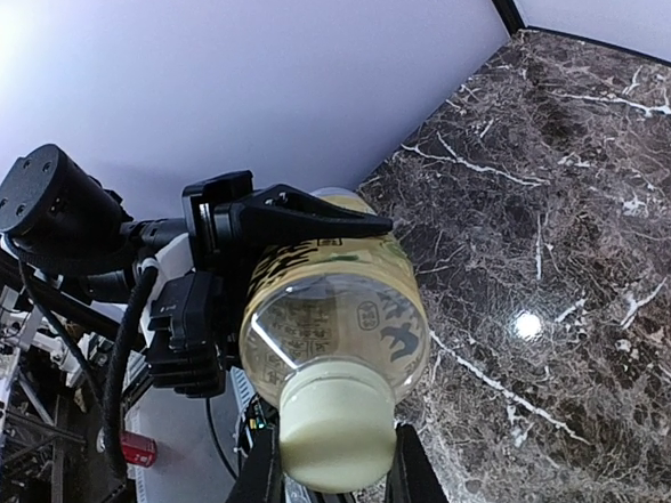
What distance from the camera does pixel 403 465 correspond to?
2.95 inches

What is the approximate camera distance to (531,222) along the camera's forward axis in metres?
0.43

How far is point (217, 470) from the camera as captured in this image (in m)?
0.54

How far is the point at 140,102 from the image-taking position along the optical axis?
0.51 metres

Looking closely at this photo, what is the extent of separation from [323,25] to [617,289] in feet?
1.81

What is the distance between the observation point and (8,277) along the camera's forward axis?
535mm

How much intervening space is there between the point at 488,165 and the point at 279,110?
338 mm

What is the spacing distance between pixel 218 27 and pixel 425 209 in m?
0.41

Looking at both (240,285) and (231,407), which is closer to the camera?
(240,285)

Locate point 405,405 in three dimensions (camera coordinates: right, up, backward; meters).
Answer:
(0.080, -0.176, -0.419)

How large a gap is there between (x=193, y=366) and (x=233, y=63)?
1.760 feet

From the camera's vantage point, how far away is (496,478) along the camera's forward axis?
0.31 metres

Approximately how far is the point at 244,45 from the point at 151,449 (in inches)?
29.46

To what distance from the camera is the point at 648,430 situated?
24.3 cm

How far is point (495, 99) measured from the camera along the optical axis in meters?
0.57

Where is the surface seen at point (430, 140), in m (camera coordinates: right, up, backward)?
(0.158, 0.183, -0.619)

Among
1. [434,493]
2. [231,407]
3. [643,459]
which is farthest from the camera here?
[231,407]

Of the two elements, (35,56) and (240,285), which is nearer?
(240,285)

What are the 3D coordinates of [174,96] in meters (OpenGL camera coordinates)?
(-0.246, 0.235, -0.528)

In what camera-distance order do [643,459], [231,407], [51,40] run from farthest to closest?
1. [231,407]
2. [51,40]
3. [643,459]

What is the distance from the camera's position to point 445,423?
37.8 cm

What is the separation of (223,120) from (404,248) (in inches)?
13.49

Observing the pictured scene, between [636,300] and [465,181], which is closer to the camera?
[636,300]
